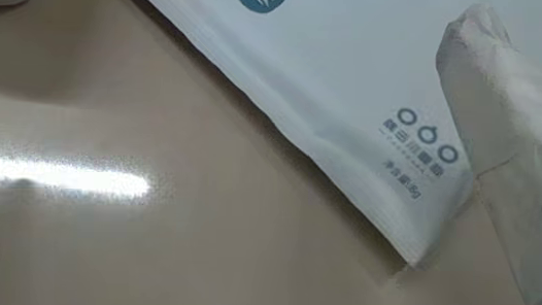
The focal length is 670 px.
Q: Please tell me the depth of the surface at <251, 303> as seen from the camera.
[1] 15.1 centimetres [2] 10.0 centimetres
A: 1
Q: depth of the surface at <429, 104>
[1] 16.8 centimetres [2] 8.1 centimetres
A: 1
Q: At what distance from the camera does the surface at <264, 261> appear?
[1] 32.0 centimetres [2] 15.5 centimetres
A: 2
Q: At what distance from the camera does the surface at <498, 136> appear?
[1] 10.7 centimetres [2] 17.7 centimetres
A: 1
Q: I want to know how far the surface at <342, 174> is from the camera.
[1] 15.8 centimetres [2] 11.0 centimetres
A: 1
